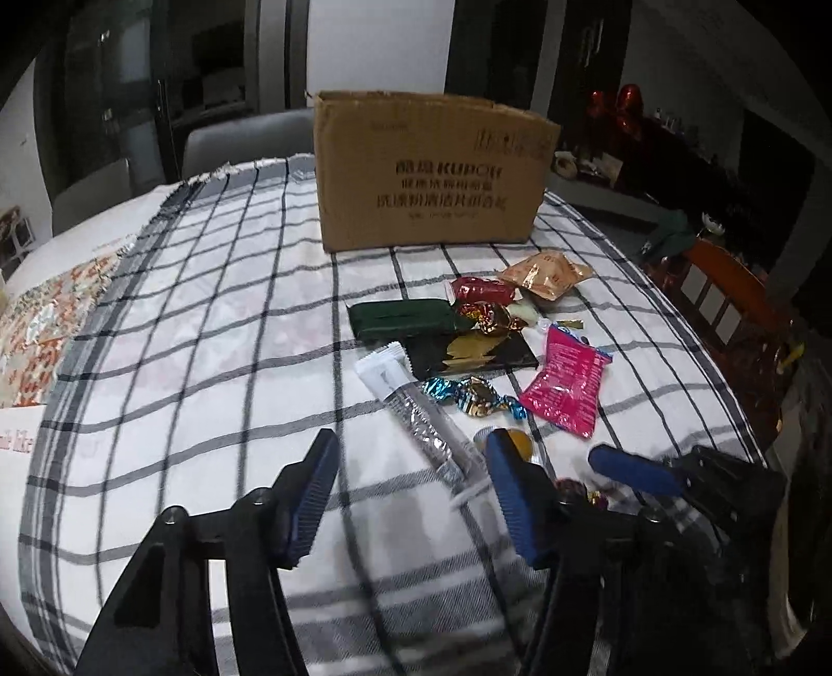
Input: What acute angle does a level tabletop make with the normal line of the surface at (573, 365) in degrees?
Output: about 78°
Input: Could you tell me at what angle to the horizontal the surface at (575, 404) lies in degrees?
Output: about 36°
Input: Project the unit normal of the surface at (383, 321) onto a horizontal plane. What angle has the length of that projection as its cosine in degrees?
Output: about 82°
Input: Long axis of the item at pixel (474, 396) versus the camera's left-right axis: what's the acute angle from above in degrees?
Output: about 16°
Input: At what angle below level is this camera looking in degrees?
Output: about 47°
